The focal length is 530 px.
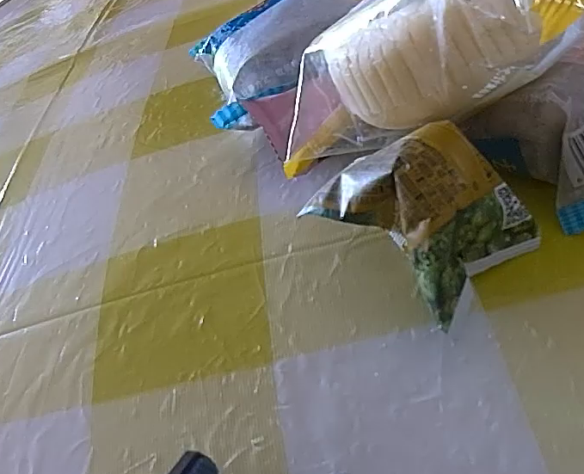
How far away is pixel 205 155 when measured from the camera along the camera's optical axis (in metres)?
0.205

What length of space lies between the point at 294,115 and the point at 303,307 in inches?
2.63

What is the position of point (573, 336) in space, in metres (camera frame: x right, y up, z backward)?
(0.070, -0.024, -0.118)

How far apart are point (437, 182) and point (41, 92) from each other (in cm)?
28.9

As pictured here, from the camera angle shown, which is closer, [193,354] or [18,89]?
[193,354]

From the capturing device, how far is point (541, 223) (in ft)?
0.475

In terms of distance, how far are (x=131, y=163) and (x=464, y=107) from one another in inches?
5.54

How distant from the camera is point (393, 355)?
0.127 meters

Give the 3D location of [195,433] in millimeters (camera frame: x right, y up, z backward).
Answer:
(-26, -47, -126)

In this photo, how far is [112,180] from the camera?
211mm

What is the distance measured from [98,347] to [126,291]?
2.1 centimetres

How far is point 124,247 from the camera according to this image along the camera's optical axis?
7.09 inches

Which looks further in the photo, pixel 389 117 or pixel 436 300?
pixel 389 117

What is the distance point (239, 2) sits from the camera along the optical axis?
0.326 metres

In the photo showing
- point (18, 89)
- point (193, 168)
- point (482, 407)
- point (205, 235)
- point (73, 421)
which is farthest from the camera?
point (18, 89)

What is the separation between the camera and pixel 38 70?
1.128 feet

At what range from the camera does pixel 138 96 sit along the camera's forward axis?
0.849 ft

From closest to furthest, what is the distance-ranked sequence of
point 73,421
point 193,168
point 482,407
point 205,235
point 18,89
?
point 482,407, point 73,421, point 205,235, point 193,168, point 18,89

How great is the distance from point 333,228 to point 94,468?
3.86 inches

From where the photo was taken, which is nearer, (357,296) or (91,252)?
(357,296)

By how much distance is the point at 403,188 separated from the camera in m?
0.117

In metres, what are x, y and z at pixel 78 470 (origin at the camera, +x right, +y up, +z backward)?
(-0.061, -0.058, -0.126)

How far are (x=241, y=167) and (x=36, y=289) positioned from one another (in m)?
0.088
